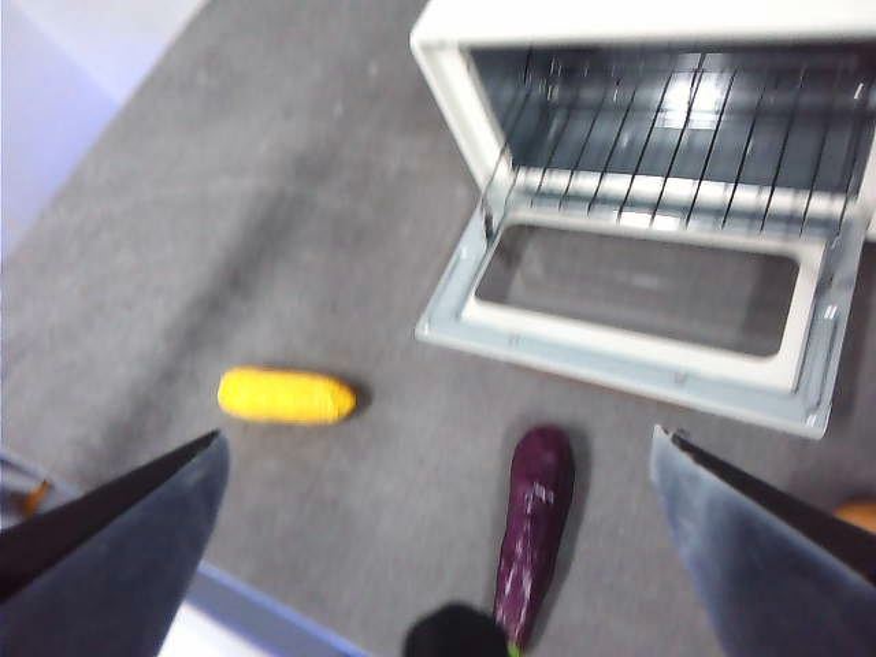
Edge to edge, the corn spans 4.5 centimeters.
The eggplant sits 39.7 centimeters from the camera.
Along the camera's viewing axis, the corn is 50.8 centimeters out.
